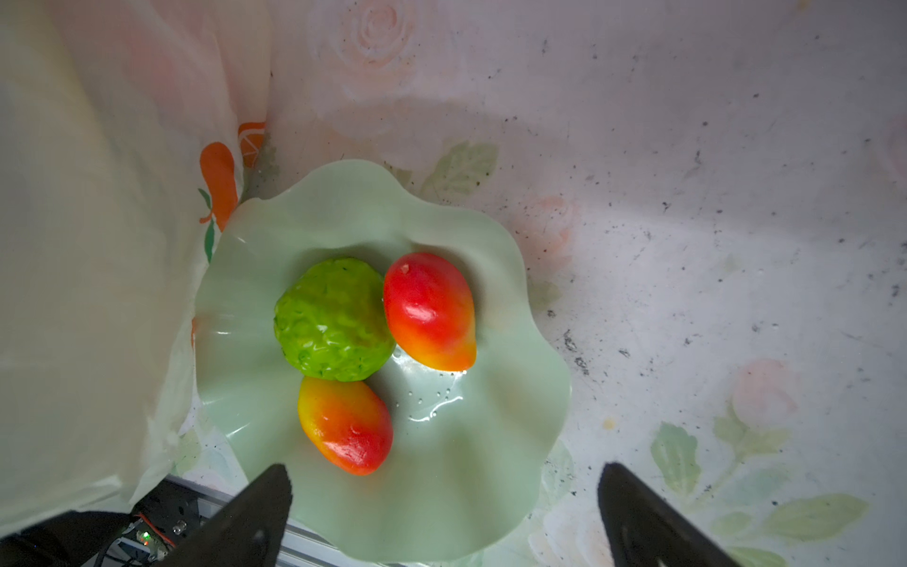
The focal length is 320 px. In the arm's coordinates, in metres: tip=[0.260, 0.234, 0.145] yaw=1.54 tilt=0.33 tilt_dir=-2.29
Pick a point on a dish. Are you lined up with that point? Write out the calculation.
Dish: pixel (490, 442)
Going straight down, the gripper lands at: (487, 335)
Error right in the image ≈ 0.005 m
Error up in the image ≈ -0.063 m
Image right, in the arm's axes = (cos(yaw), sin(yaw)) = (cos(1.54), sin(1.54)) = (0.031, 1.000)
Image up, in the arm's axes = (-sin(yaw), cos(yaw)) = (-1.000, 0.031)
Move = error right × image right + error up × image up = 0.005 × (0.031, 1.000) + (-0.063) × (-1.000, 0.031) = (0.063, 0.003) m
Goal = tip + move = (0.260, 0.234) + (0.063, 0.003) = (0.323, 0.237) m
Distance to move = √(0.063² + 0.003²) = 0.063 m
Lined up (within 0.02 m)? 0.063 ≥ 0.02, so no
